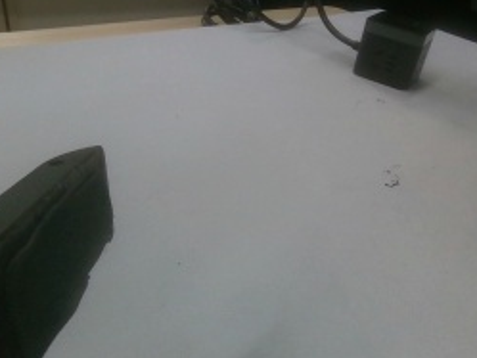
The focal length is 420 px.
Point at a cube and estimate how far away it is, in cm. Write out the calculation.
Location: (393, 50)
Opposite edges: (360, 38), (424, 59)
Apparent size = √((424 − 360)² + (59 − 38)²) = 67 px
Real size ≈ 6.3 cm
Distance from the camera = focal length × real size ÷ apparent size = 420 × 6.3 ÷ 67 = 39.5 cm
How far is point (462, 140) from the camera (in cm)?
33.3
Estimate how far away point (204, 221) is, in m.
0.213
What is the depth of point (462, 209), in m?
0.255
